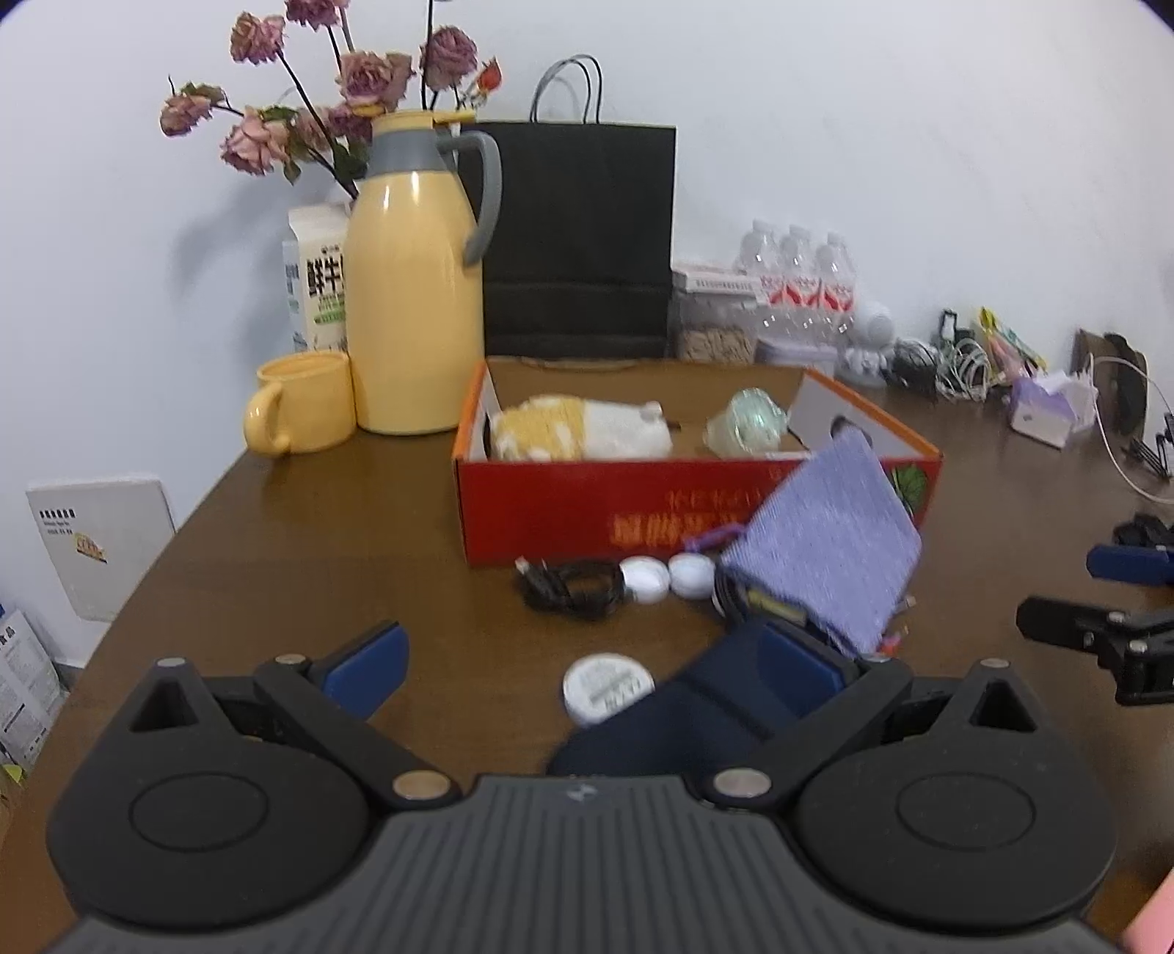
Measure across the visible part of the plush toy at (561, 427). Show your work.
Real size: about 13.1 cm
Edge pixels: (491, 429), (667, 425)
Apparent size = sqrt((667 - 491)^2 + (429 - 425)^2) = 176 px
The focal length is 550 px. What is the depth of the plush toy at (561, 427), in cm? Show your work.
Depth = focal length * real size / apparent size = 550 * 13.1 / 176 = 40.9 cm
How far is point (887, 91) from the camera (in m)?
0.61
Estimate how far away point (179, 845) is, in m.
0.04
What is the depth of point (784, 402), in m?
0.54
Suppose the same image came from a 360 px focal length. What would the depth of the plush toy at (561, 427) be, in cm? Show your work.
Depth = focal length * real size / apparent size = 360 * 13.1 / 176 = 26.8 cm
